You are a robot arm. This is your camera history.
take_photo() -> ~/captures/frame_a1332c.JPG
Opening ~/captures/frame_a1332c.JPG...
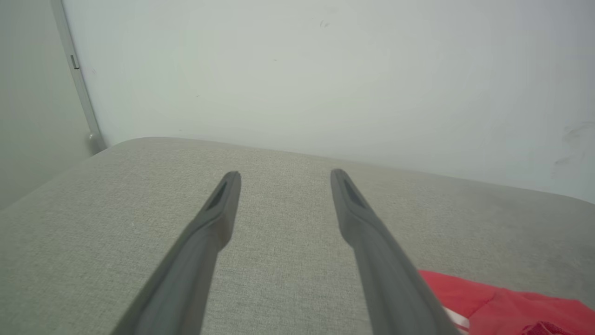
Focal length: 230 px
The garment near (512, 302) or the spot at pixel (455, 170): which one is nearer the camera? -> the garment near (512, 302)
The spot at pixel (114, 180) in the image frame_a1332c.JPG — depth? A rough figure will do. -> approximately 34 cm
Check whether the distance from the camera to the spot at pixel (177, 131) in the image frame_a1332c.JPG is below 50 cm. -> no
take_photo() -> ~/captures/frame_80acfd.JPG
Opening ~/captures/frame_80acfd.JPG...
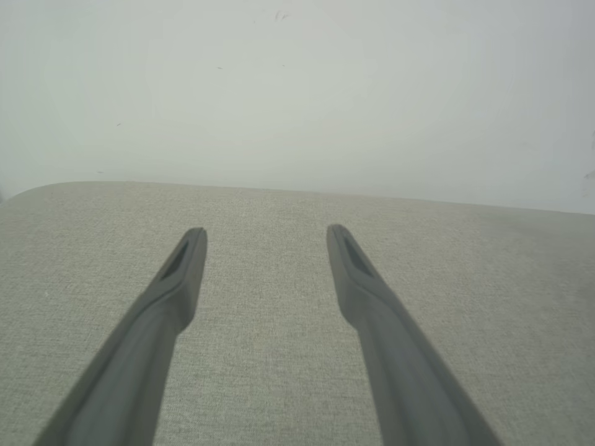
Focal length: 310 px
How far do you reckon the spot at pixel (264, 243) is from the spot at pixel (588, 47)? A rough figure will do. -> approximately 73 cm
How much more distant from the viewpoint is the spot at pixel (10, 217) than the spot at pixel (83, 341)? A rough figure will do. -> approximately 14 cm
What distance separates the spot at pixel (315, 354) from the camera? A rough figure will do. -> approximately 24 cm
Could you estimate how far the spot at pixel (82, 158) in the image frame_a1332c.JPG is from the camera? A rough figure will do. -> approximately 68 cm
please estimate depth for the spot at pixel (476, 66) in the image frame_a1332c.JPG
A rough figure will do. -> approximately 53 cm
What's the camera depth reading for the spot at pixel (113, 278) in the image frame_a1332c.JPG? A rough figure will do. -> approximately 21 cm
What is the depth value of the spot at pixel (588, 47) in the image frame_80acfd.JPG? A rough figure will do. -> approximately 56 cm
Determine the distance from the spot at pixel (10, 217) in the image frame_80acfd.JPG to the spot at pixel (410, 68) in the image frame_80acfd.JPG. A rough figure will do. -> approximately 68 cm
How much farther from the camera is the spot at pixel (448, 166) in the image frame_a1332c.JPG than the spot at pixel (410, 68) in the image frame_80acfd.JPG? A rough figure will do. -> 9 cm
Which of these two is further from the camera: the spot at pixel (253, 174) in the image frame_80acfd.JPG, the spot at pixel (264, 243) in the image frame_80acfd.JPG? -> the spot at pixel (253, 174) in the image frame_80acfd.JPG
